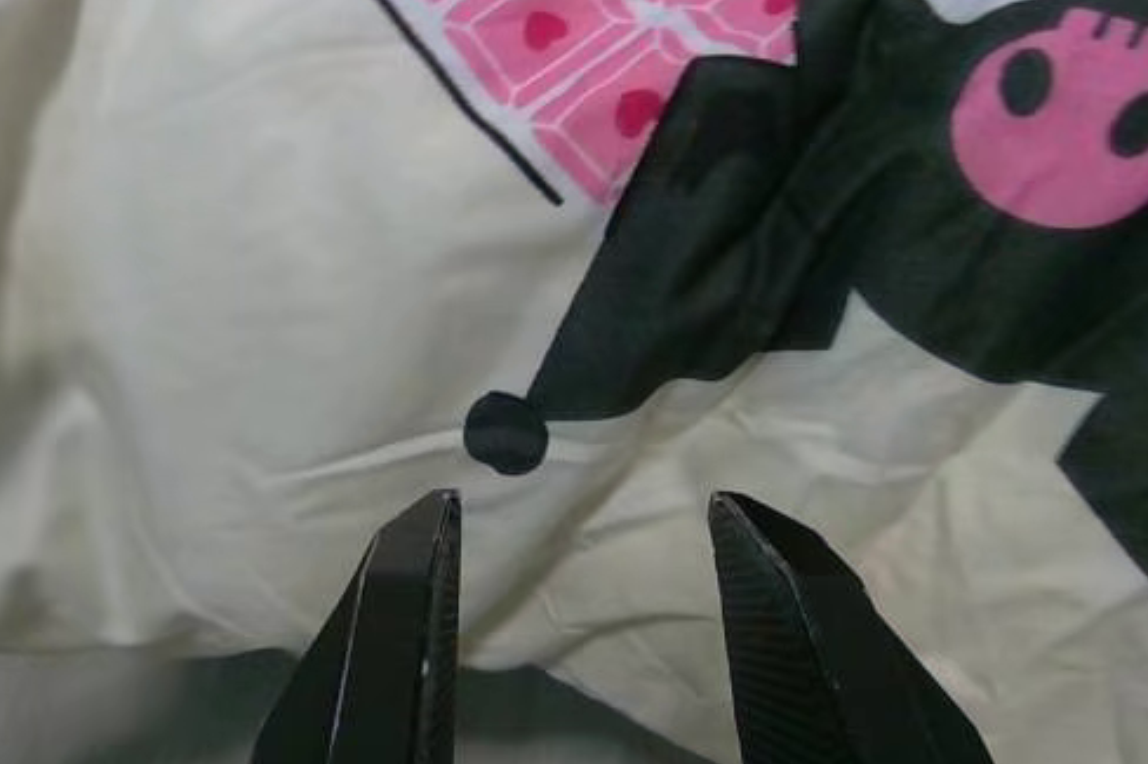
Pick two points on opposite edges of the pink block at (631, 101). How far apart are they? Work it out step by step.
Actual size: about 3.3 cm
Opposite edges: (564, 169), (686, 47)
Size in pixels = sqrt((686 - 564)^2 + (169 - 47)^2) = 173 px
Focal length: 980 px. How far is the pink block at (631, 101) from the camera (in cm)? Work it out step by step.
Depth = focal length * actual size / size in pixels = 980 * 3.3 / 173 = 18.7 cm
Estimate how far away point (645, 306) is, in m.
0.196
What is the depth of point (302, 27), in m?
0.196
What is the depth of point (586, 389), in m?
0.205
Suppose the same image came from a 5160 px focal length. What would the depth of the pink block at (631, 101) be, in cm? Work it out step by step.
Depth = focal length * actual size / size in pixels = 5160 * 3.3 / 173 = 98.4 cm
